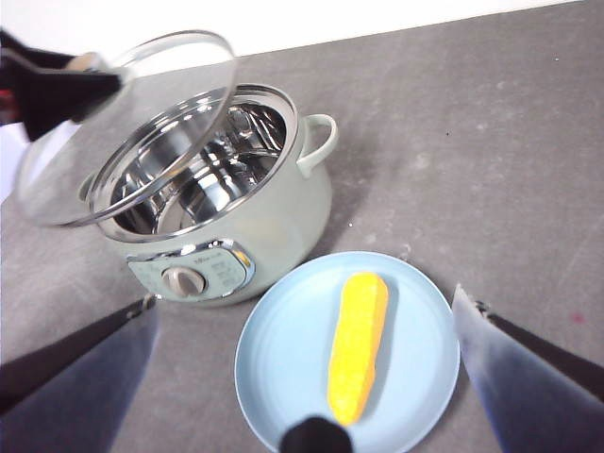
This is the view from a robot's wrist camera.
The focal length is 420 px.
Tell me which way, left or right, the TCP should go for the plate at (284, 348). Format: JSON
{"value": "left"}

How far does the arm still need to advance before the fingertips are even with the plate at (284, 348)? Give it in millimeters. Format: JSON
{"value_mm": 223}

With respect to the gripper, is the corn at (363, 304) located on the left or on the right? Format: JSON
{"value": "right"}

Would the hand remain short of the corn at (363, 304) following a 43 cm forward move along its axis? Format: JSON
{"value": false}

